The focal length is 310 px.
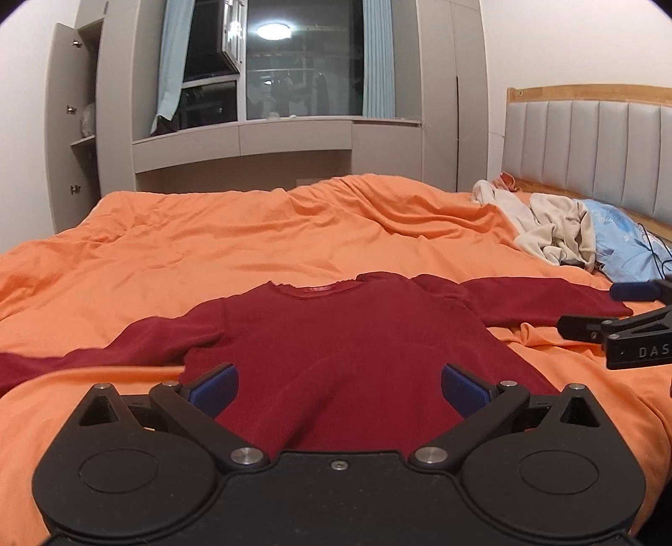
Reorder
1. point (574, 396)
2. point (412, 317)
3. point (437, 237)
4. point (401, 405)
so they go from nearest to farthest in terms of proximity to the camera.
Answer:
1. point (574, 396)
2. point (401, 405)
3. point (412, 317)
4. point (437, 237)

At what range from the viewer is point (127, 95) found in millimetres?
1293

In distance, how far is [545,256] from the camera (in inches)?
26.60

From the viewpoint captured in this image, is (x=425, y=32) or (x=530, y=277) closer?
(x=530, y=277)

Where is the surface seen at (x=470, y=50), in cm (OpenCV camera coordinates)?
(90.6, -168.0, 158.5)

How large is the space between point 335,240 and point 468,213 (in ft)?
1.456

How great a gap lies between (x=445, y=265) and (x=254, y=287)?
15.58 inches

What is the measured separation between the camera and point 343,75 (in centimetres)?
226.6

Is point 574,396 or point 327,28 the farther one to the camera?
point 327,28

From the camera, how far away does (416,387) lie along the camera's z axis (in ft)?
0.914

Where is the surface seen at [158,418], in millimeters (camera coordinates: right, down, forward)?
(-57, 40, 80)

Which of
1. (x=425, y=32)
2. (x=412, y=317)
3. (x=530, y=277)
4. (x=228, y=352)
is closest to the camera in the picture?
(x=228, y=352)

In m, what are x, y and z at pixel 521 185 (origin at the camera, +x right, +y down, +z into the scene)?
(0.924, -0.538, 1.350)

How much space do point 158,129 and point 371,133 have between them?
138.3cm

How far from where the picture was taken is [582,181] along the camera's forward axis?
0.968 m

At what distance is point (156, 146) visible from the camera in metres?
1.497

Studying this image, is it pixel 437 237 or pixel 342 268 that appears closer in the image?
pixel 342 268

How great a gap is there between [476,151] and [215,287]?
6.642ft

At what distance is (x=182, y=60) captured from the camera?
1.571 metres

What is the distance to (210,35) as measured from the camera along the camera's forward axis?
167.7cm

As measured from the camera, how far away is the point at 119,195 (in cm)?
104.8

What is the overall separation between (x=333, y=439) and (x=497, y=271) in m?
0.505

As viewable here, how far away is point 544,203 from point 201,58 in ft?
8.132
